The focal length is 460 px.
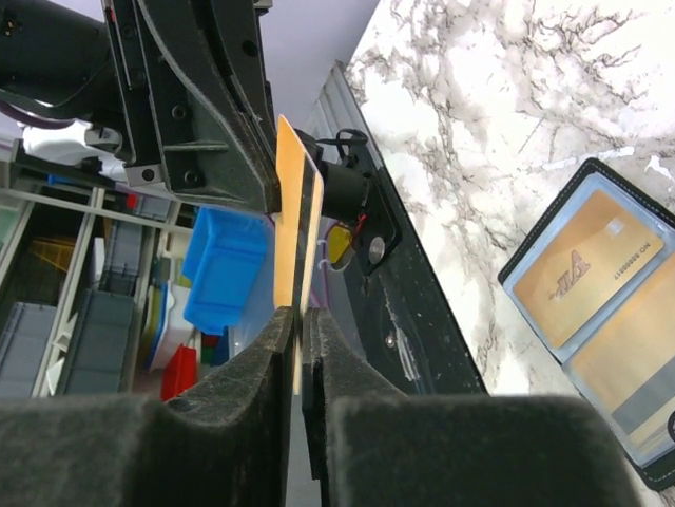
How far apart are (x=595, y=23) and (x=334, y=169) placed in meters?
0.275

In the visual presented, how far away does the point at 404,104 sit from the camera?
0.512 meters

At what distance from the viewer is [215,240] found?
0.804 metres

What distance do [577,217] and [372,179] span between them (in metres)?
0.276

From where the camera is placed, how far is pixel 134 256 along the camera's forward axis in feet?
8.027

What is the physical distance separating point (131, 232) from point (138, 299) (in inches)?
16.74

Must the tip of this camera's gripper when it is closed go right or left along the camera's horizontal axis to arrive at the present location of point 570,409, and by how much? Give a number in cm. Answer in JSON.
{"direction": "right", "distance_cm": 2.9}

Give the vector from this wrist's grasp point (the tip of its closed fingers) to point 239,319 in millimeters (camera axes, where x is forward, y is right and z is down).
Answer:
(788, -190, 117)

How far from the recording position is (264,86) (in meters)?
0.191

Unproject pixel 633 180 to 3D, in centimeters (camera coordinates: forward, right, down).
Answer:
(26.7, 17.0, -4.2)

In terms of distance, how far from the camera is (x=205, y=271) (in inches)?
32.99

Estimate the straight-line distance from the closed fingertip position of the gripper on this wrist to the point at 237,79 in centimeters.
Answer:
10.4

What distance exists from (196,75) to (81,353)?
83.94 inches

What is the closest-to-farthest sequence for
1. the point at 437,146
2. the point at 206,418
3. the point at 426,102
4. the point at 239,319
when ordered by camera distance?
the point at 206,418
the point at 437,146
the point at 426,102
the point at 239,319

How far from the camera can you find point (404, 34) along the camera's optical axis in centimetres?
54.3

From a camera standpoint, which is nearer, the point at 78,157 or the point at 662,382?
the point at 662,382

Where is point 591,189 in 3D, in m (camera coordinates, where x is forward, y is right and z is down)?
(0.278, 0.152, -0.038)

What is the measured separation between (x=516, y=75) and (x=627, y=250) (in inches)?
7.14

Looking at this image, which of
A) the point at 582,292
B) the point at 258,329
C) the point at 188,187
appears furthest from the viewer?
the point at 582,292

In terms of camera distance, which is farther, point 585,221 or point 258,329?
point 585,221

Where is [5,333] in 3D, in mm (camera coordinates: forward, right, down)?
(1957, -1470, 353)

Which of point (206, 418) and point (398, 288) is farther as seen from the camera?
point (398, 288)

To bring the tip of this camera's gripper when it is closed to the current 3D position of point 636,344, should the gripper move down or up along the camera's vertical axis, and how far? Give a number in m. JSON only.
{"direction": "down", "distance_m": 0.028}

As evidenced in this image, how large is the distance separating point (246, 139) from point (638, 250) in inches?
8.36

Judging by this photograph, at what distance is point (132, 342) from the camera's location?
2.097 m

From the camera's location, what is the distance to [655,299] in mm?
234

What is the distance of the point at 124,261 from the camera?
7.900 feet
